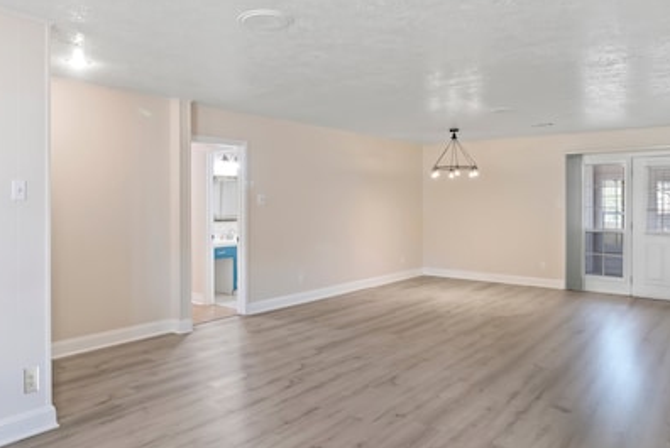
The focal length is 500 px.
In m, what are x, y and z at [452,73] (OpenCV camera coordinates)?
(0.98, -1.29, 4.44)

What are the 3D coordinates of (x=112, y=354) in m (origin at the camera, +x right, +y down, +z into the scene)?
(-2.08, 1.22, 4.47)

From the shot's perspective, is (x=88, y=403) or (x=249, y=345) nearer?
(x=88, y=403)

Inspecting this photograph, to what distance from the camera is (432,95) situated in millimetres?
5298

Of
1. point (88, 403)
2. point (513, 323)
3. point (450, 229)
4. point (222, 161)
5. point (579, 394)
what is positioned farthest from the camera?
point (450, 229)

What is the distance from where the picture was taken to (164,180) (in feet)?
17.1

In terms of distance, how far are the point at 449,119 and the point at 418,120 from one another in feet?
1.28

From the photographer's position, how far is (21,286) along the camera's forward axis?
2814mm

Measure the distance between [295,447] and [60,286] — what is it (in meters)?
2.77

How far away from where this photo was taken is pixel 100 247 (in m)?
4.64

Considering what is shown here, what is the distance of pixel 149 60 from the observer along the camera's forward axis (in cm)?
379

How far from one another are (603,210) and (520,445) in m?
6.30

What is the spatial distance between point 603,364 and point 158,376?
3864mm

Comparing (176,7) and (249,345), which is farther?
(249,345)

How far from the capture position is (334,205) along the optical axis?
7.66 meters

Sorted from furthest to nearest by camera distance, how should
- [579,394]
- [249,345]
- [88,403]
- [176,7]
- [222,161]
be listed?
[222,161], [249,345], [579,394], [88,403], [176,7]

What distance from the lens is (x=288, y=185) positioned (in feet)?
22.3

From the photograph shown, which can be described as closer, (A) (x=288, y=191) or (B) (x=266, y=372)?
(B) (x=266, y=372)

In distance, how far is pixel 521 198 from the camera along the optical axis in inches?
350

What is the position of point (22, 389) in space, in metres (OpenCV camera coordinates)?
(-1.89, 1.01, 2.84)

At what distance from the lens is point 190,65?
3970 millimetres

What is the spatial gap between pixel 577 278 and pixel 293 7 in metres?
7.39

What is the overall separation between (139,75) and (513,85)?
11.3 feet
